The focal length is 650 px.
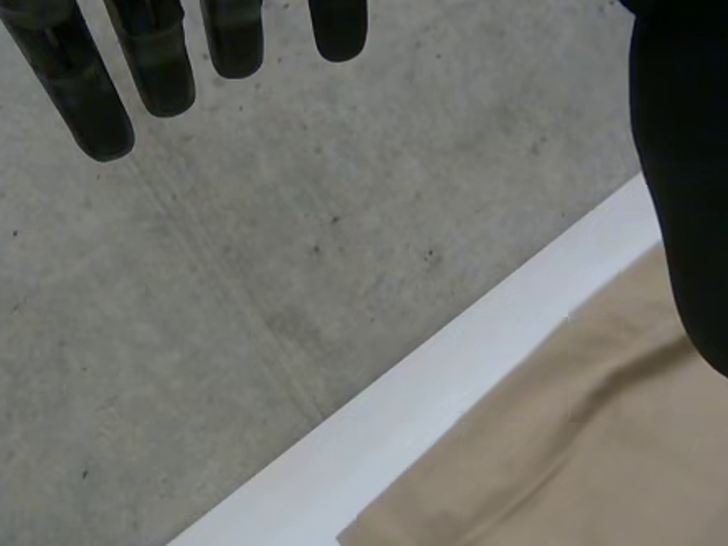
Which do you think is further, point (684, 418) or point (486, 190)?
point (486, 190)

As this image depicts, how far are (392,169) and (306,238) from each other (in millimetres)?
131

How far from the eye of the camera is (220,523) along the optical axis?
57.2 centimetres

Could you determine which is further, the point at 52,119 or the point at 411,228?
the point at 411,228

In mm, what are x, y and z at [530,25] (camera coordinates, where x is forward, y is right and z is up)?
(827, 210, 312)

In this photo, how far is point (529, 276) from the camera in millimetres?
720

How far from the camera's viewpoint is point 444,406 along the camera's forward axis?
506 mm

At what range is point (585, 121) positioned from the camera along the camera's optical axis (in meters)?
0.846

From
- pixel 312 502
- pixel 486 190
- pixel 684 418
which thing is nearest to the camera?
pixel 684 418

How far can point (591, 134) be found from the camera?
847mm

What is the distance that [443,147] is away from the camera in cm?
76.3

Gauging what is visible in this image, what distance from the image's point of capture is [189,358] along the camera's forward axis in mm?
633

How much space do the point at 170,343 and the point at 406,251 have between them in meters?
0.275

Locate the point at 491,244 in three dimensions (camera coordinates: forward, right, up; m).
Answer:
(0.774, 0.151, 0.033)

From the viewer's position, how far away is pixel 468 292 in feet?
2.479

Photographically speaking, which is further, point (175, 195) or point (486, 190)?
point (486, 190)

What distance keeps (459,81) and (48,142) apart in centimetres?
45.7

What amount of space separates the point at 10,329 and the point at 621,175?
738 millimetres

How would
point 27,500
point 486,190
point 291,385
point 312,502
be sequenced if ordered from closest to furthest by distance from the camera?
point 312,502 < point 27,500 < point 291,385 < point 486,190

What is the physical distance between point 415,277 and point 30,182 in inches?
15.76

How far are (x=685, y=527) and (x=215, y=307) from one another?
48.7 cm

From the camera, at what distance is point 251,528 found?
0.512 meters

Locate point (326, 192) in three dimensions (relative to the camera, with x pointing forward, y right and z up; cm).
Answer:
(70.4, -4.1, 8.7)
